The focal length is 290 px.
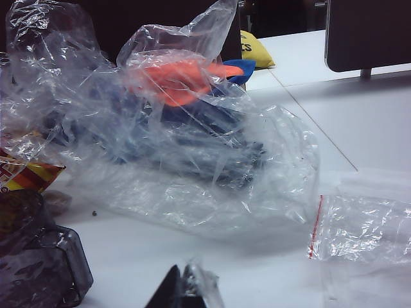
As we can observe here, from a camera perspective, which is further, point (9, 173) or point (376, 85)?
point (376, 85)

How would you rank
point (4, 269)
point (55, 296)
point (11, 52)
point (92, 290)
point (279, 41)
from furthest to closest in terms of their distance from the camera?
point (279, 41) > point (11, 52) > point (92, 290) > point (55, 296) > point (4, 269)

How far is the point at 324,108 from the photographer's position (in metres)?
0.584

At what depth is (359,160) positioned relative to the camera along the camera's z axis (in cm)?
41.1

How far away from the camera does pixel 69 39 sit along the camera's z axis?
0.427 meters

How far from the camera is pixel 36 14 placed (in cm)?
40.7

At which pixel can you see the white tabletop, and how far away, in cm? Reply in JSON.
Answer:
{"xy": [359, 122], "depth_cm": 51.3}

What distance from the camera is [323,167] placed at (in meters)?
0.408

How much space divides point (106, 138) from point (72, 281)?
7.38 inches

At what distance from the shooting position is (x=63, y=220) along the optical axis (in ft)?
1.218

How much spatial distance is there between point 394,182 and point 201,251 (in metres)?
0.248

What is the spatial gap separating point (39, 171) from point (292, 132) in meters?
0.315

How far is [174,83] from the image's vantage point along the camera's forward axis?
1.093 ft

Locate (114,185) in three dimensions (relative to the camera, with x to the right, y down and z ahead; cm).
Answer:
(-13.5, 4.6, 41.6)

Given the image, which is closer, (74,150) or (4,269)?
(4,269)

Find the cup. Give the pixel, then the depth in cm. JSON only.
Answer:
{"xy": [37, 263], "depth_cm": 22.7}

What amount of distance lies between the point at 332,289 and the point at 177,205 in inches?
7.56

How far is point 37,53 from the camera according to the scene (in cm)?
40.3

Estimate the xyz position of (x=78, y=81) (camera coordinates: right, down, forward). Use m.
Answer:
(-0.178, -0.097, 0.399)
